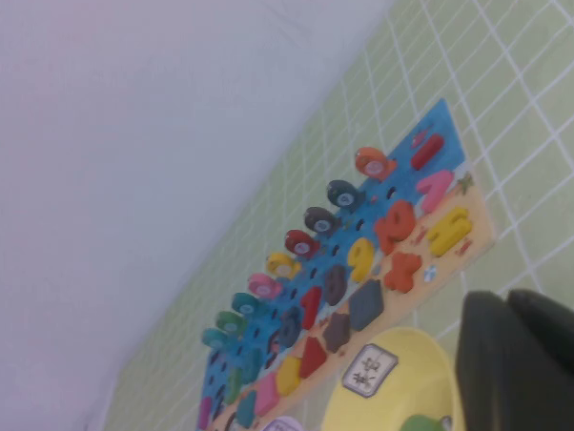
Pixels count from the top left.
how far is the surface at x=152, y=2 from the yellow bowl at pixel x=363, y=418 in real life 60.3 centimeters
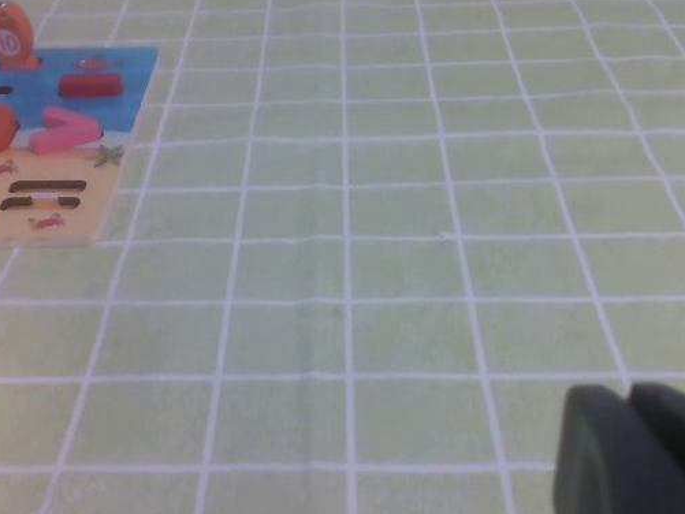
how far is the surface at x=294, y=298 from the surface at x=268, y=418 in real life 6.2 centimeters
